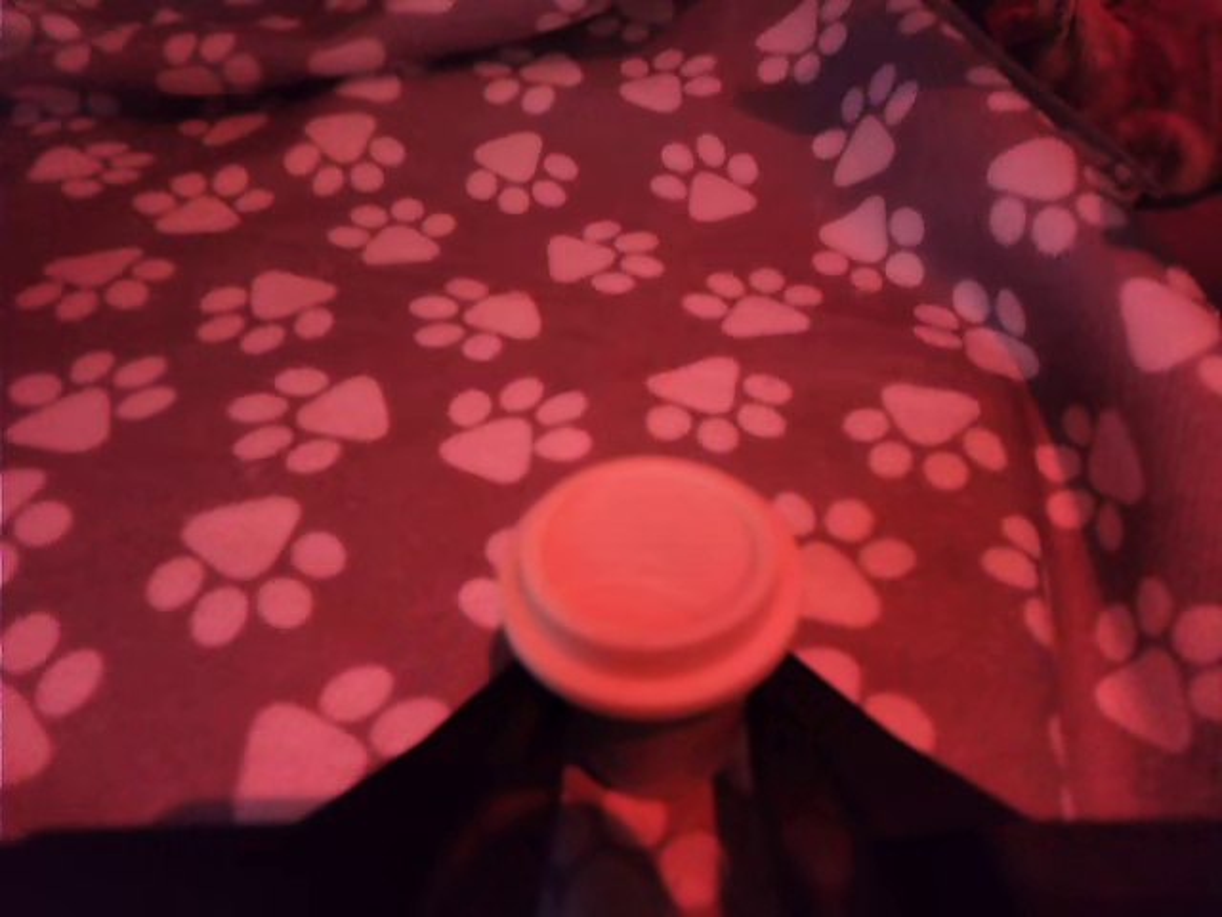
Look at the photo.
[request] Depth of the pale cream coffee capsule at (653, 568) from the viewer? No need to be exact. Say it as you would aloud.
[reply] ten centimetres
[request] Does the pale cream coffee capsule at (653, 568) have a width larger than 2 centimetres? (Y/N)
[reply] Y
